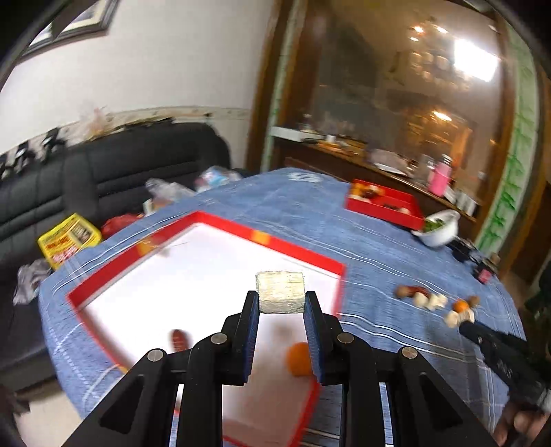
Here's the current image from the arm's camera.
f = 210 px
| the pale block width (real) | 2.6 cm |
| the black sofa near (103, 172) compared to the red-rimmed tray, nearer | the red-rimmed tray |
